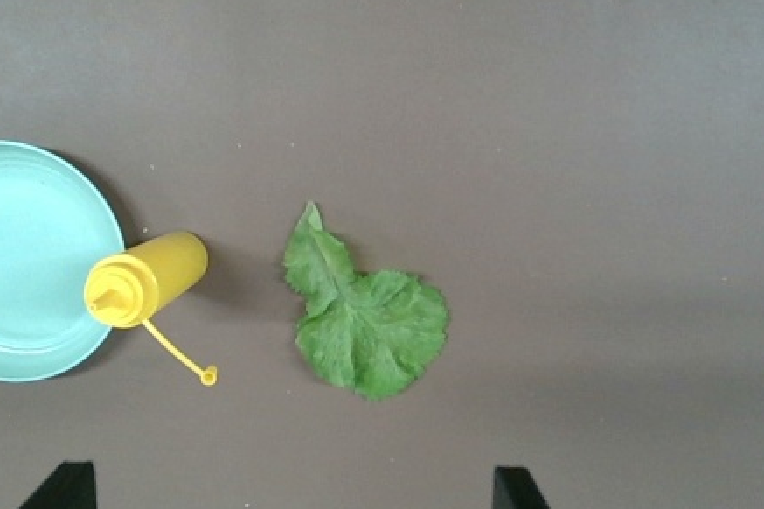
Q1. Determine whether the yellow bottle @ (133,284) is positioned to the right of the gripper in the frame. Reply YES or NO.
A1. NO

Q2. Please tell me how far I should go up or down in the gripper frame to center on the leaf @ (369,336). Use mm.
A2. down: 69 mm

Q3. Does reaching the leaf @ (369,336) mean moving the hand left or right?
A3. right

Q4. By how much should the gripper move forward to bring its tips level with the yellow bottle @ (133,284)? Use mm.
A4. 254 mm

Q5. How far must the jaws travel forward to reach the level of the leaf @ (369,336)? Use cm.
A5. 38.9 cm

